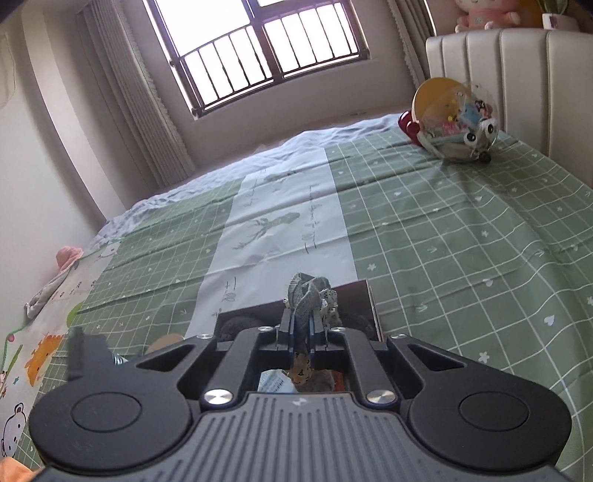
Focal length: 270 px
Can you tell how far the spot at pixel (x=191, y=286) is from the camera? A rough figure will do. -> ~55 centimetres
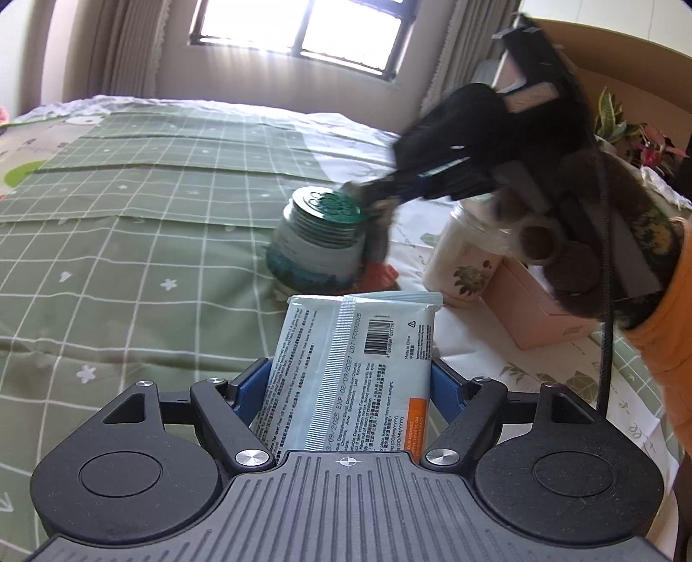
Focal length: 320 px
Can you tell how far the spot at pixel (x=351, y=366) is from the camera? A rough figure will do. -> ~13 centimetres
